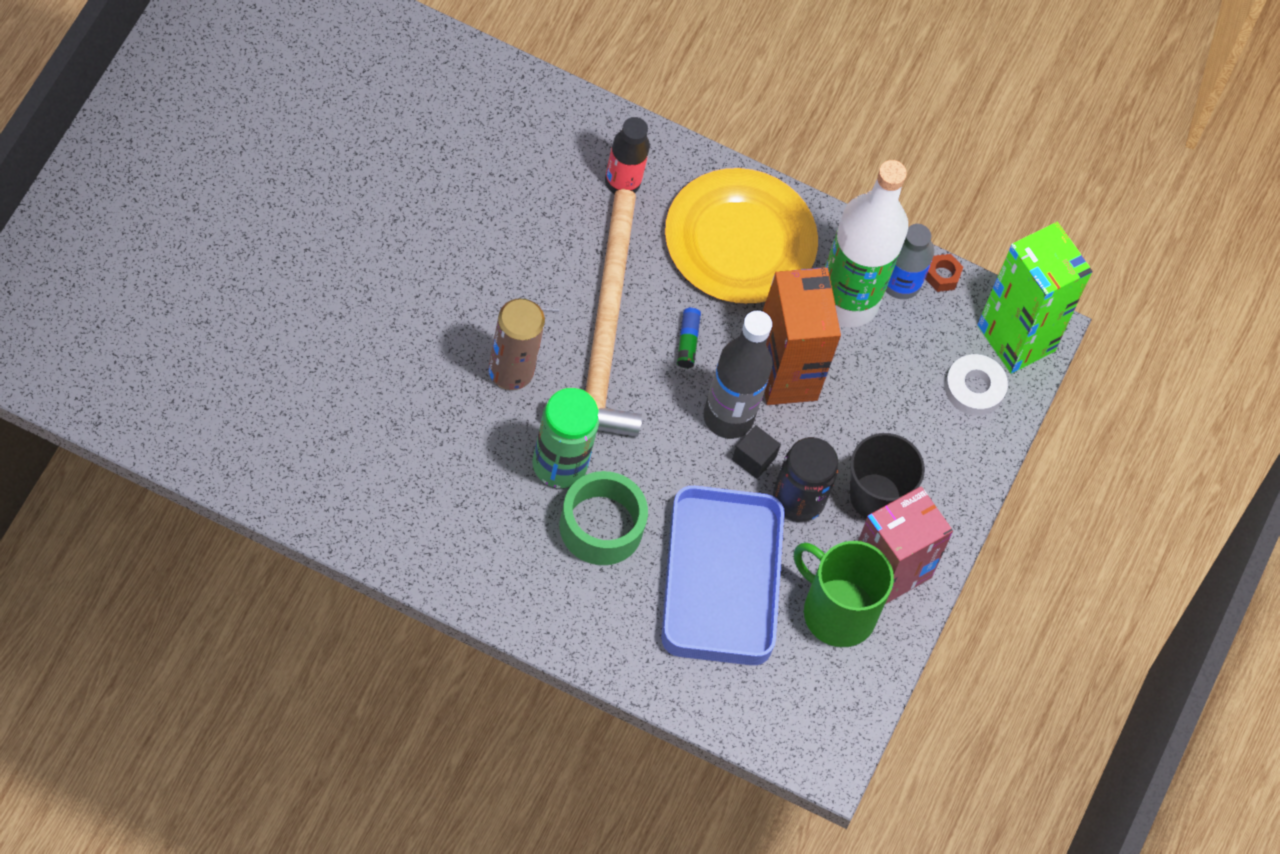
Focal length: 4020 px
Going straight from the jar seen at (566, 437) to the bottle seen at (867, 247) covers 0.41 metres.
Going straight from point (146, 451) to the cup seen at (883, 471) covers 0.84 metres.
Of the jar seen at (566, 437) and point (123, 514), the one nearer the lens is the jar seen at (566, 437).
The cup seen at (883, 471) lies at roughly 4.63 metres from the camera.
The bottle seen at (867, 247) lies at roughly 4.56 metres from the camera.
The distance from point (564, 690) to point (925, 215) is 1.45 metres.
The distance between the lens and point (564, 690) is 4.51 metres.
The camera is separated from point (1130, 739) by 5.10 metres.
